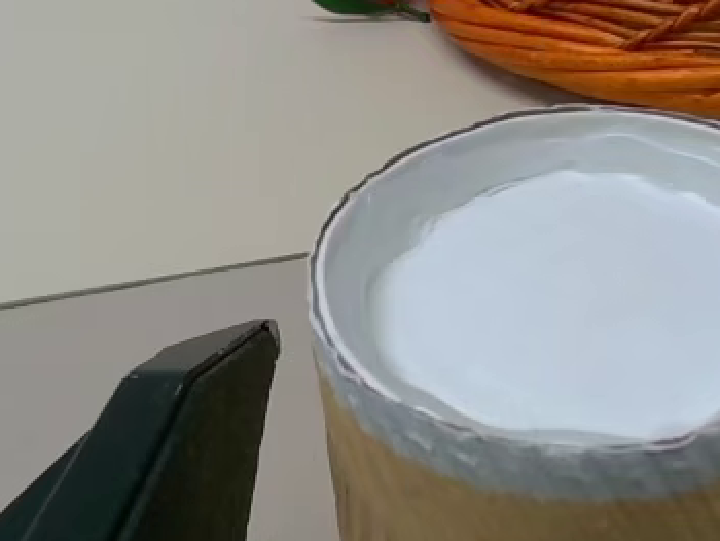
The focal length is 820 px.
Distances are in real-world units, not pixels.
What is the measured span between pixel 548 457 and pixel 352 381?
0.061ft

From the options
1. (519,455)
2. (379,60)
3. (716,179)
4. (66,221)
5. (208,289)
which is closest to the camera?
(519,455)

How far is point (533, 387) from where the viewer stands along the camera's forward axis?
0.069 m

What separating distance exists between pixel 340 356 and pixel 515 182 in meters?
0.034

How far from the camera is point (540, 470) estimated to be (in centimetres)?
6.1

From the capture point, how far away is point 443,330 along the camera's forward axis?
7.6 cm

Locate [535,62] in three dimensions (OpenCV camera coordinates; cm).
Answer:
(5.5, -6.5, 25.2)

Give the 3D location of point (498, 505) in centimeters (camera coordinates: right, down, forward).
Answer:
(1.1, 1.9, 6.3)

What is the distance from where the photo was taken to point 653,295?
0.077 meters

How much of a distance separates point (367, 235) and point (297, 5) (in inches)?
12.55

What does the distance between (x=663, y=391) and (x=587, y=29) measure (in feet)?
0.659

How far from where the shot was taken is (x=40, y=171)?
0.286m

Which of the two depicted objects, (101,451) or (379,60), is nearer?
(101,451)

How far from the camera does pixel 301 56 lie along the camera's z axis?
0.332 metres

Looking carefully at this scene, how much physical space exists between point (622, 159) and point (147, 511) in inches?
2.45

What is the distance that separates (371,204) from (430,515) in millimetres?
35

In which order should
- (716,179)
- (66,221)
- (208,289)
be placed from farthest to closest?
(66,221)
(208,289)
(716,179)

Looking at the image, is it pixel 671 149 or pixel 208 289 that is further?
pixel 208 289

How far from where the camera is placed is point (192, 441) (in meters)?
0.077

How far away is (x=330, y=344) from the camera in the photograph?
7.4cm

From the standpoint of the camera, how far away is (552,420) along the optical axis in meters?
0.065

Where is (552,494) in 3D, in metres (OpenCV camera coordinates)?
(0.015, 0.017, 0.061)

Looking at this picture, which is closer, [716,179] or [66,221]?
[716,179]
